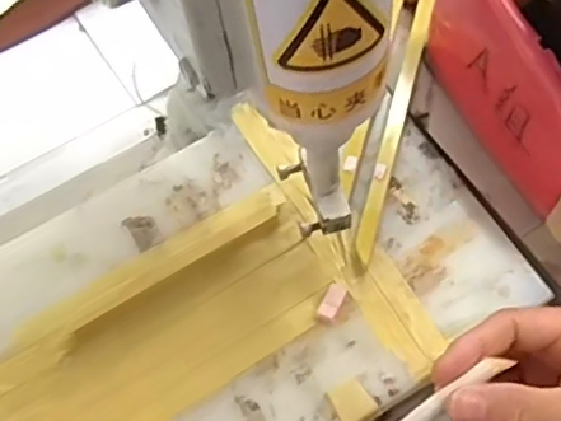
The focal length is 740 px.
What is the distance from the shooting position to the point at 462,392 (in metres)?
0.316

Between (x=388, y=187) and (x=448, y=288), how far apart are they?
0.226ft

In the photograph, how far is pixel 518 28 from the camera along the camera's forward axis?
0.376 meters

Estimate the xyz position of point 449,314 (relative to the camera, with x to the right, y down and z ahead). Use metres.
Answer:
(0.094, 0.058, 0.401)

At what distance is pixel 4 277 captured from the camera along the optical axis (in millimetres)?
431

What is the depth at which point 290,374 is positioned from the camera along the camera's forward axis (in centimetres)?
39.5

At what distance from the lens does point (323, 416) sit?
1.254 feet

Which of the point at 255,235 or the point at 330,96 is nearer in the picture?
the point at 330,96

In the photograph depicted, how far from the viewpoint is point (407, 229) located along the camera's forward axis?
0.426m

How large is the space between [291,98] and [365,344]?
171 mm

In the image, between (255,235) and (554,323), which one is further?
(255,235)

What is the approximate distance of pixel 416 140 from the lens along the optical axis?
453mm

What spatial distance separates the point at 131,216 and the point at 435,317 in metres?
0.187

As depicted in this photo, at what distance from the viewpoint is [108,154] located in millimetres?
536

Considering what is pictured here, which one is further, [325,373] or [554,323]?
[325,373]

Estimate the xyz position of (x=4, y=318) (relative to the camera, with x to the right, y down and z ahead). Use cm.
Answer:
(-15.3, 6.1, 42.0)

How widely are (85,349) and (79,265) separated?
0.050 metres

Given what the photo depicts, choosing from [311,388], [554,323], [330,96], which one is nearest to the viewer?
[330,96]

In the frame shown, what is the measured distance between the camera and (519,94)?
0.385 m

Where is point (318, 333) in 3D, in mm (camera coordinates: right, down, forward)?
(21, 68, 403)

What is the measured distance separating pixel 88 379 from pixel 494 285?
0.229 metres

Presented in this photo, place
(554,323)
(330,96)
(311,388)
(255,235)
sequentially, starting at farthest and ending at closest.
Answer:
(255,235), (311,388), (554,323), (330,96)

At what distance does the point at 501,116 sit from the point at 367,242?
10.2 cm
